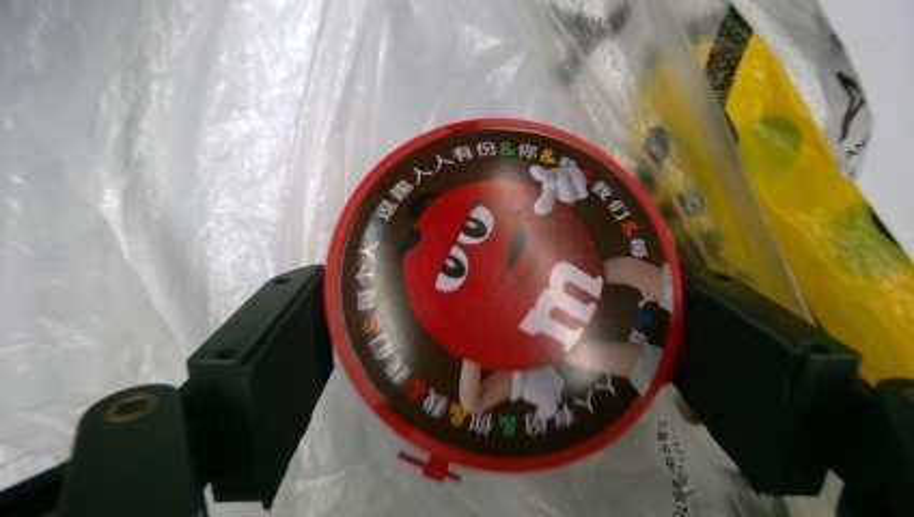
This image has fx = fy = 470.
> How wide do my fingers need to spread to hold the round red candy tin?
5.5 cm
> Find the real distance, not the image one, between the round red candy tin at pixel (503,294) and the yellow printed packet at pixel (802,203).
6.5 cm
